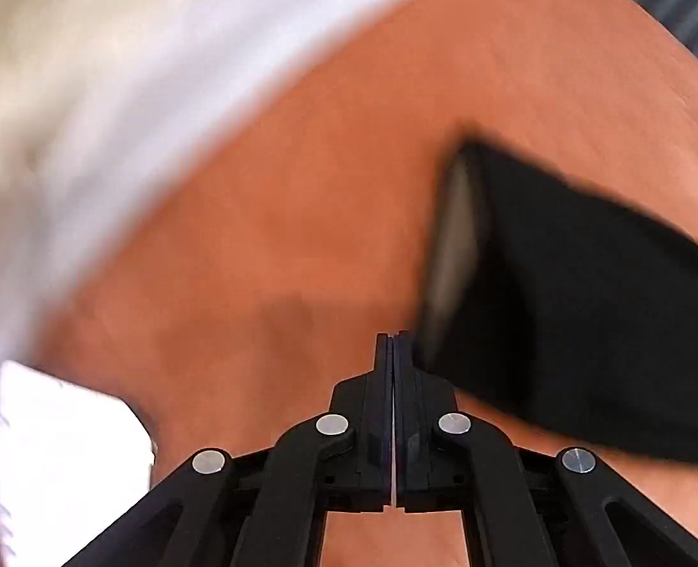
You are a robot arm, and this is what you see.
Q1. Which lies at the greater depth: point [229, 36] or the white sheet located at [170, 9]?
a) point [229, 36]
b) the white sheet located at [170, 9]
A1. a

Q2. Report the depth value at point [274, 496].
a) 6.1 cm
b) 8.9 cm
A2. a

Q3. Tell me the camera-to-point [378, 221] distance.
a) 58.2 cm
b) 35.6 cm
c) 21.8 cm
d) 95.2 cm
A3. c

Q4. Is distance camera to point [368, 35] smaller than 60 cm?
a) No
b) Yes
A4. b

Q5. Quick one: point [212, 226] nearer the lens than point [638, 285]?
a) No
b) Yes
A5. b

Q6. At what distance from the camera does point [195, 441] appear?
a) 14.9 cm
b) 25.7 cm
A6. a

